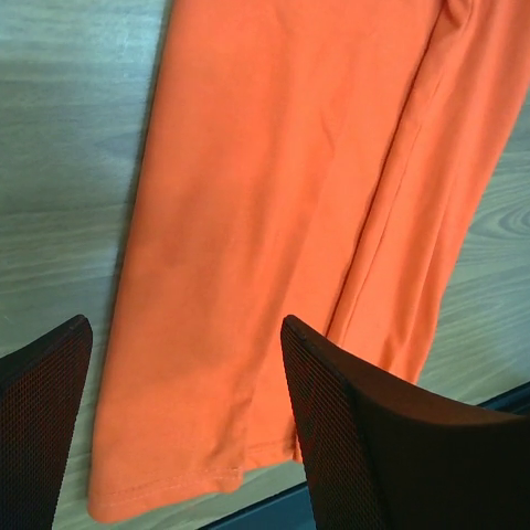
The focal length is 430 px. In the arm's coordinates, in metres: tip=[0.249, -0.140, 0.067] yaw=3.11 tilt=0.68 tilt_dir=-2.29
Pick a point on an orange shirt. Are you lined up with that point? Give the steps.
Orange shirt: at (327, 137)
Where the gripper would land if it went straight down: (134, 275)
Offset right in the picture ≈ 0.102 m
Offset up in the picture ≈ 0.055 m
Picture right, in the arm's axes = (cos(yaw), sin(yaw)) = (cos(3.11), sin(3.11)) = (-1.000, 0.032)
Picture up, in the arm's axes = (-sin(yaw), cos(yaw)) = (-0.032, -1.000)
Move = offset right * picture right + offset up * picture up = 0.102 * (-1.000, 0.032) + 0.055 * (-0.032, -1.000) = (-0.104, -0.052) m
New position = tip + move = (0.249, -0.140) + (-0.104, -0.052) = (0.145, -0.192) m
Distance to move = sqrt((-0.104)^2 + (-0.052)^2) = 0.116 m
Lined up (within 0.02 m)? 0.116 >= 0.02, so no
